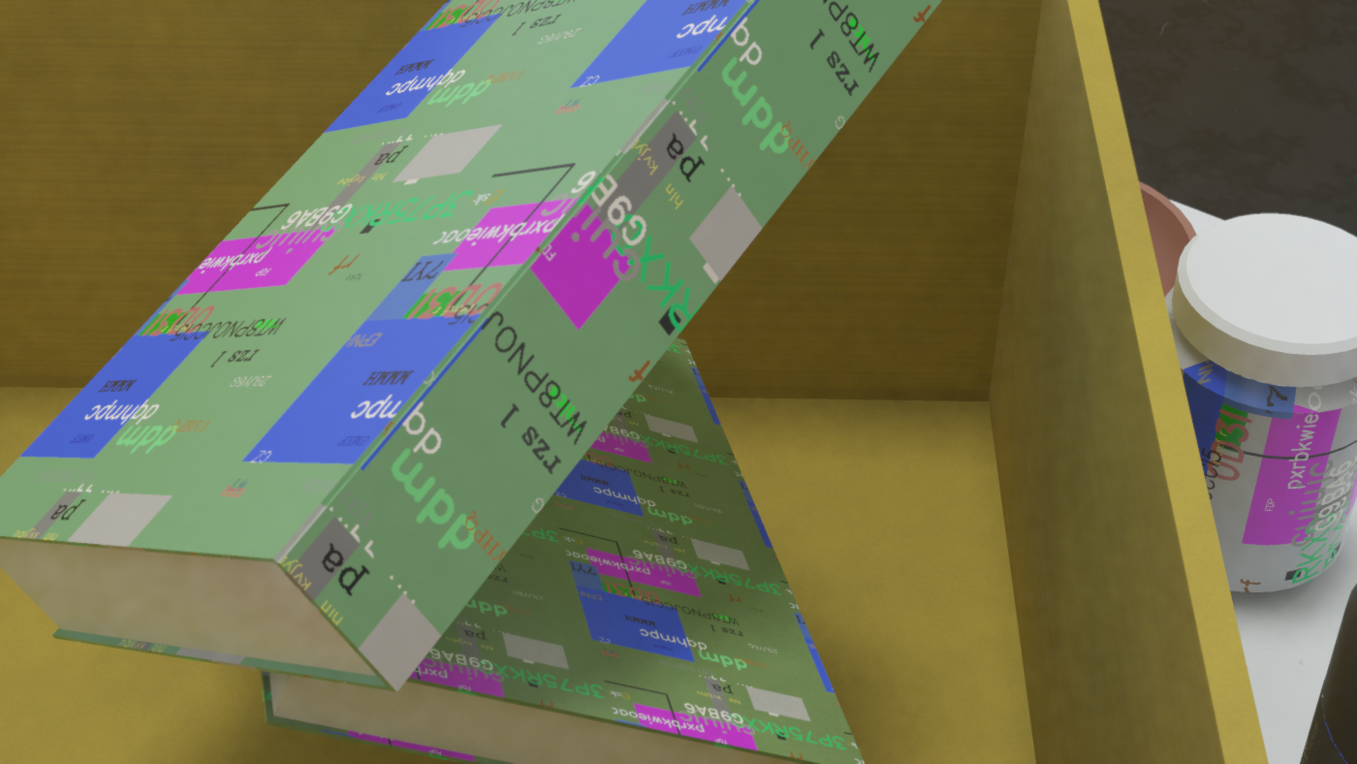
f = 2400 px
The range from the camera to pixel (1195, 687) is 44.1 cm.
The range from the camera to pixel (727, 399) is 73.4 cm.
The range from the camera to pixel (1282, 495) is 64.7 cm.
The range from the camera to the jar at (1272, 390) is 62.8 cm.
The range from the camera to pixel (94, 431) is 51.2 cm.
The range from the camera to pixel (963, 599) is 67.3 cm.
